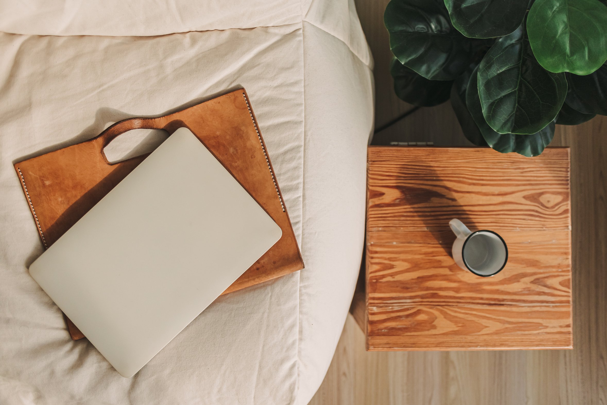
which is deeper the wooden side table or the dark green leaf located at (518, 87)
Reply in plain English. -> Depth comparison of the wooden side table and the dark green leaf located at (518, 87): the farther is the wooden side table.
So how far away from us is the white enamel mug in this picture? Reply in plain English. -> Looking through the camera, the white enamel mug is about 26.5 inches away.
In this picture, how far from the camera is the silver laptop lid? Reply in plain English. -> The z-distance from the camera to the silver laptop lid is 23.7 inches.
Compute the depth of pixel (221, 210) in camera coordinates. Reply in plain English. -> In camera coordinates, pixel (221, 210) has a depth of 24.1 inches.
If I'm looking through this camera, how far away is pixel (17, 332)? Reply in plain English. -> From the viewpoint of this photo, pixel (17, 332) is 24.0 inches away.
the depth at pixel (161, 299)? Reply in plain English. -> Pixel (161, 299) lies at roughly 23.5 inches from the camera.
From where this photo was taken, how far away is pixel (51, 20)? Reply in plain English. -> In this image, the depth of pixel (51, 20) is roughly 25.0 inches.
